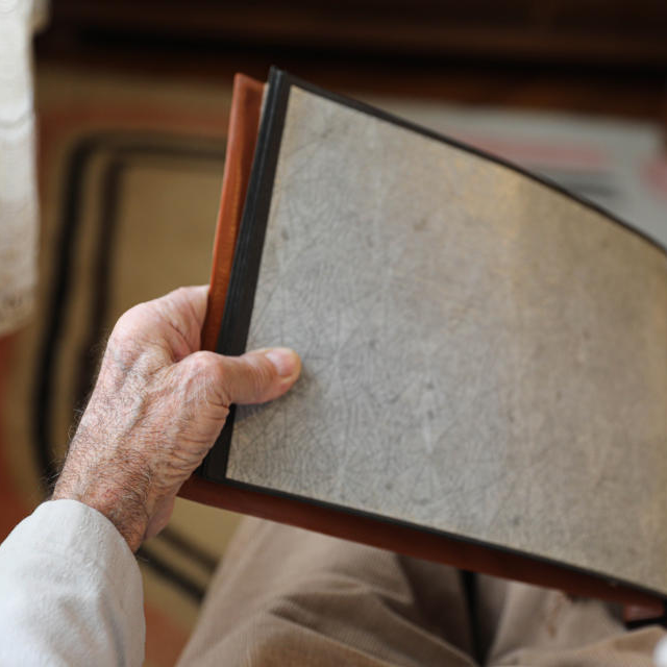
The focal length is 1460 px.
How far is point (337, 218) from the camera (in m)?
0.803
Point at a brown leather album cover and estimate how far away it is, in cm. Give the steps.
Pixel: (342, 516)
Edge pixels: (229, 120), (630, 616)
Span in pixels = sqrt((630 - 229)**2 + (616 - 120)**2) = 638 px
Actual span ~ 34.7 cm
Depth = focal length * actual span / span in pixels = 1460 * 34.7 / 638 = 79.4 cm
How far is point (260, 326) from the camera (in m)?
0.769
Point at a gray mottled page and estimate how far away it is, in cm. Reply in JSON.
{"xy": [464, 349], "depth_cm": 83.6}
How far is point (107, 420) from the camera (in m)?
0.748
